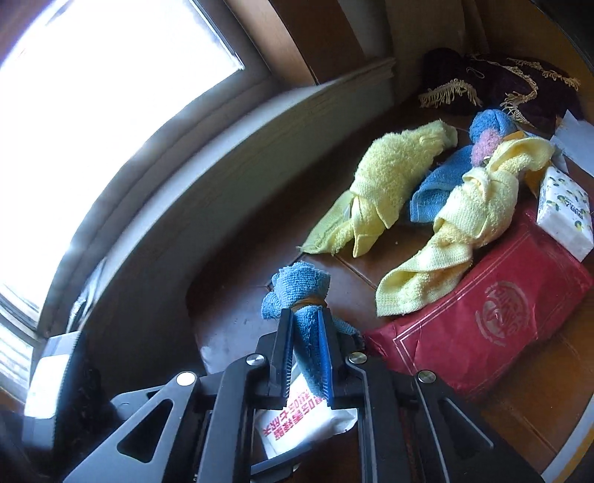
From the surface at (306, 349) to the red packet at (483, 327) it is 4 inches.
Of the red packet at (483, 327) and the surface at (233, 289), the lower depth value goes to the red packet at (483, 327).
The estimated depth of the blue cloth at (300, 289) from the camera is 5 inches.
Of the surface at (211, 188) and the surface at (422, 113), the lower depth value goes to the surface at (211, 188).
